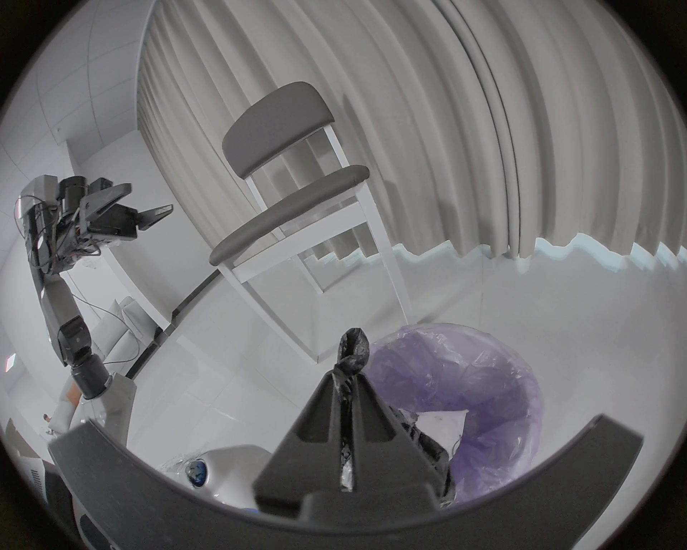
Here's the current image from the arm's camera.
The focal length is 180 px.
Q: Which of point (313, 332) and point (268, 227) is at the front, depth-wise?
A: point (268, 227)
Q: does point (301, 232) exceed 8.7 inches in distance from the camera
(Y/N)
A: Y
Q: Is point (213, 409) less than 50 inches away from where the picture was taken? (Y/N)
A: Y
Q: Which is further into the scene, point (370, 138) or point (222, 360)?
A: point (222, 360)
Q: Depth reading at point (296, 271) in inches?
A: approximately 47.0 inches
